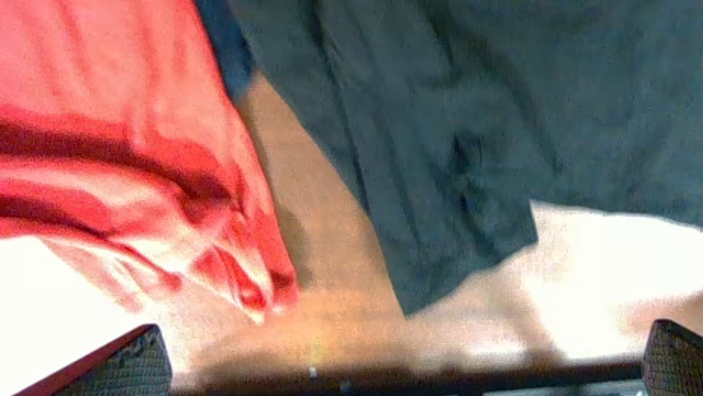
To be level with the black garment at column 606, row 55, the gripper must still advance 27.2 cm.
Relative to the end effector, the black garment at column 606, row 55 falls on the right.
